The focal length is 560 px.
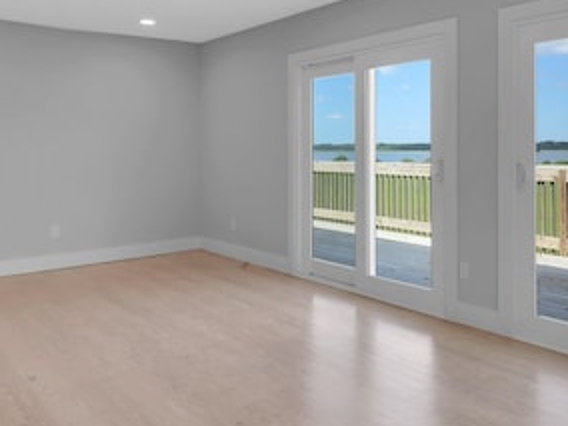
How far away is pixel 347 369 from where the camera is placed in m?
3.17

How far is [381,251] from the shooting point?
4.59m

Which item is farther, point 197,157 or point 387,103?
point 197,157

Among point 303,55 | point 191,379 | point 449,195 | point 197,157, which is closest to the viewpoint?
point 191,379

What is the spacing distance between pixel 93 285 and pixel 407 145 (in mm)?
3067

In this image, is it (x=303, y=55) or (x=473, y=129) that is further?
(x=303, y=55)

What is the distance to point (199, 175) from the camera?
6882 millimetres

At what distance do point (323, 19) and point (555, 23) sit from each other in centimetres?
224

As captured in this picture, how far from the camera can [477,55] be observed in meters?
3.56

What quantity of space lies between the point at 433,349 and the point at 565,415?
3.19 ft

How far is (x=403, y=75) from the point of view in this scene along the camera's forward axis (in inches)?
166

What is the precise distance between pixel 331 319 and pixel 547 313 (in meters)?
1.46

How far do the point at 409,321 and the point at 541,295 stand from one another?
37.3 inches

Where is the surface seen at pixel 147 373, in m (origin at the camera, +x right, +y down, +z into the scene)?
(-0.72, 0.85, 3.27)

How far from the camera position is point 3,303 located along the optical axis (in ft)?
15.8

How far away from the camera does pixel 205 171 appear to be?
268 inches

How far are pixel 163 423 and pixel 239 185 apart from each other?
12.2 ft

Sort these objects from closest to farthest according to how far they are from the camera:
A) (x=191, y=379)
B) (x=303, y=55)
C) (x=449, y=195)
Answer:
(x=191, y=379)
(x=449, y=195)
(x=303, y=55)

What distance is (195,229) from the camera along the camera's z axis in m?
6.93

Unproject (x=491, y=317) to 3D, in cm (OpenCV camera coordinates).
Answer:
(137, 67, 363)

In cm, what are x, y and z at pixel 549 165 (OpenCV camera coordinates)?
(163, -29, 328)

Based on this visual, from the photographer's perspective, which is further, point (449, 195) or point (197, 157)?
point (197, 157)

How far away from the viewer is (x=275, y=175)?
5.61 m
